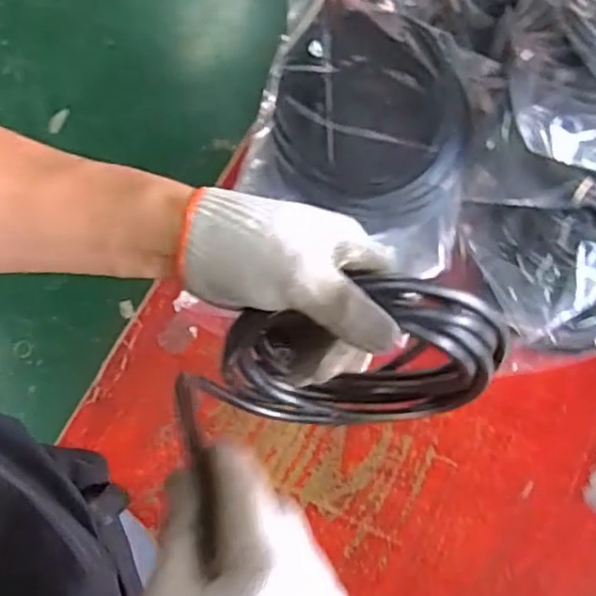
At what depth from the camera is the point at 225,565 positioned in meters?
0.273

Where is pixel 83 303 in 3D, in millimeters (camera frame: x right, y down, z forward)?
(-528, 19, 1633)

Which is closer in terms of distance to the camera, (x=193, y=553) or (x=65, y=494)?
(x=193, y=553)

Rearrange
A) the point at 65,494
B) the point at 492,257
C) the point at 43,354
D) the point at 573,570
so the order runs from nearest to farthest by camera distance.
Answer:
the point at 65,494
the point at 573,570
the point at 492,257
the point at 43,354

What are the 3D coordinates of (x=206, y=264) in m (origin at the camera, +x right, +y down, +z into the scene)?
(-0.053, -0.018, 0.388)

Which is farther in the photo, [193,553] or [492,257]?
[492,257]

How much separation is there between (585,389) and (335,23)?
0.502 m

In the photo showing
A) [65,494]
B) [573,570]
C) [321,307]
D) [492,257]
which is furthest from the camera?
[492,257]

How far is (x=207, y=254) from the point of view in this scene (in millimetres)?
382

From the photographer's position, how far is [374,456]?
2.339ft

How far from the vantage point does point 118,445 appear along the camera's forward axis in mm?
691

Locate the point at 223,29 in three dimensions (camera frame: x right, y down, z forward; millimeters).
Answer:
(-220, -782, 2090)

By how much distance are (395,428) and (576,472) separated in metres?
0.207

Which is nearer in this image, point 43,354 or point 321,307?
point 321,307

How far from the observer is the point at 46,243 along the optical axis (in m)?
0.390

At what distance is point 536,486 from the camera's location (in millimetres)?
695

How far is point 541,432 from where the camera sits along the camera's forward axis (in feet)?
2.374

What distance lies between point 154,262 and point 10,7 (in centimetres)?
208.0

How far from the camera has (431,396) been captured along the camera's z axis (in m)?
0.517

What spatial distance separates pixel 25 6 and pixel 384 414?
205.7 centimetres

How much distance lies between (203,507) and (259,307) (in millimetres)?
128

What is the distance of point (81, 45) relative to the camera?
2095 millimetres

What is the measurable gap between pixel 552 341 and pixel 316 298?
1.541 feet
